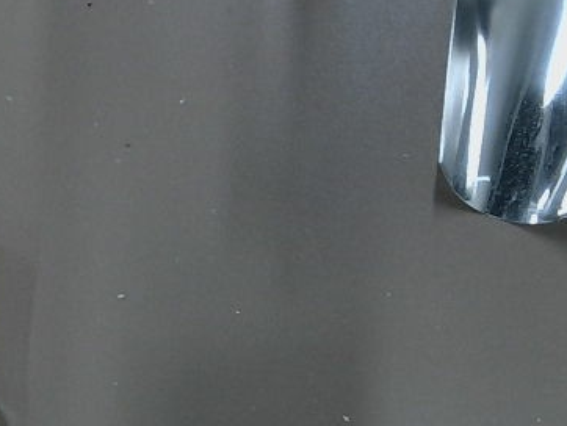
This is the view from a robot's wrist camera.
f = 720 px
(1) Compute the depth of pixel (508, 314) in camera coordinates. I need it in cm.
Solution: approximately 32 centimeters
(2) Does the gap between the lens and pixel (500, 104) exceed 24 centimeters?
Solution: yes
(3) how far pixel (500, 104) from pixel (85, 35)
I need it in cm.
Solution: approximately 20 centimeters
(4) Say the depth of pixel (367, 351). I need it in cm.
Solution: approximately 32 centimeters
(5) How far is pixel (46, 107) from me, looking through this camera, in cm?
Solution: approximately 36 centimeters
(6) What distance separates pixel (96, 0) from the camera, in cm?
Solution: approximately 36 centimeters
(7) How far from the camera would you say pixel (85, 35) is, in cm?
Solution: approximately 36 centimeters
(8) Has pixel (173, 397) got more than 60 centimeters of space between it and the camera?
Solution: no
